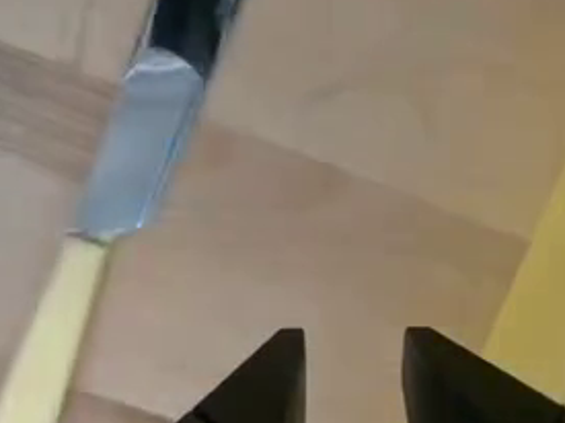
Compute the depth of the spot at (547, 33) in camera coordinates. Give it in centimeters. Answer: Approximately 12 centimeters.
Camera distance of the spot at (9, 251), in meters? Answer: Somewhere near 0.16 meters.
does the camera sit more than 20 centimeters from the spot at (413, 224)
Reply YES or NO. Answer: NO
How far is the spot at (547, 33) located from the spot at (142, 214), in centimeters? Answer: Just about 9 centimeters.
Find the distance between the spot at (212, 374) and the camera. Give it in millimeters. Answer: Maybe 175 millimeters.
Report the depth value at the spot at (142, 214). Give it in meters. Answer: I'd say 0.15 meters.
